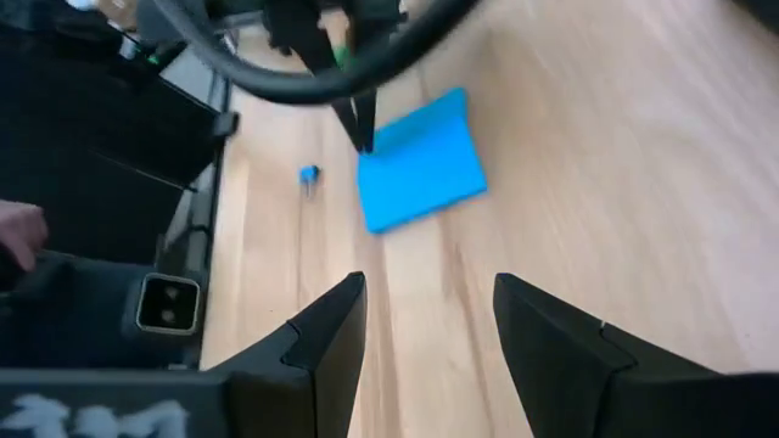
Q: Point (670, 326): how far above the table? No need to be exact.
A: It's 0 millimetres up.
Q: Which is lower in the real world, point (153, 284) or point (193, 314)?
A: It's point (193, 314).
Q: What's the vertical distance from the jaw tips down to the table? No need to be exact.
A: I'd estimate 86 millimetres.
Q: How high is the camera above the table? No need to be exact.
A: It's 180 millimetres up.
